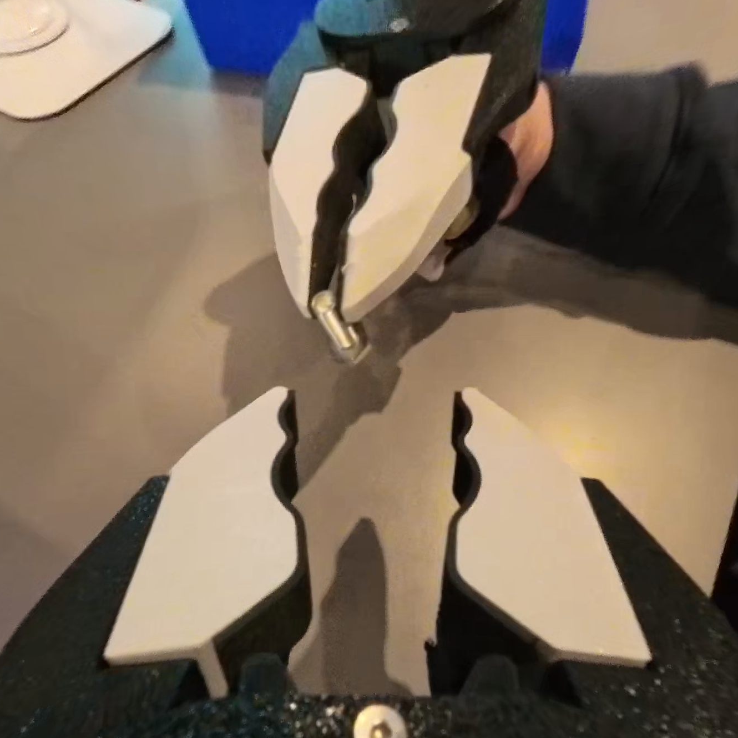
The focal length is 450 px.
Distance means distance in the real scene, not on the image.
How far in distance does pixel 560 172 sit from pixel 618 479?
0.15 m

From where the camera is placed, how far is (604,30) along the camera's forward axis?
0.43 metres

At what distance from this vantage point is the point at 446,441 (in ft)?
0.75

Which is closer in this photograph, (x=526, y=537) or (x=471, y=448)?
(x=526, y=537)

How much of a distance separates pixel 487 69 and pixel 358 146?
44mm

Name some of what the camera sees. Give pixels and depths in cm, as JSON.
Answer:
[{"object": "blue bin", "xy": [246, 18], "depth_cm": 36.5}, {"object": "bolt", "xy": [339, 330], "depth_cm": 12.9}, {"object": "grey table", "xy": [45, 353], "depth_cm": 26.0}]

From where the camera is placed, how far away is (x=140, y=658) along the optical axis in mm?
57

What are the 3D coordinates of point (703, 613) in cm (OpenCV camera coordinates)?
(5.0, 3.7, 6.2)

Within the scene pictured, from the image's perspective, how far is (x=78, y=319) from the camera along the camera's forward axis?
272 millimetres

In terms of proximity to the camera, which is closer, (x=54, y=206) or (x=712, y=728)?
(x=712, y=728)

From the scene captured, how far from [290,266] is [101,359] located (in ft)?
0.59

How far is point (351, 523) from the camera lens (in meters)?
0.21

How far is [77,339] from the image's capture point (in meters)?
0.27

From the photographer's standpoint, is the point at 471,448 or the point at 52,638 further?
the point at 471,448

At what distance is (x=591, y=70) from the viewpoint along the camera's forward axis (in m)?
0.40

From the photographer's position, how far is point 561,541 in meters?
0.07

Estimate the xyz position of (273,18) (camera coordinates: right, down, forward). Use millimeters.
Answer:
(-69, -250, 361)

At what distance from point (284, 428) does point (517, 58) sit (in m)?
0.13
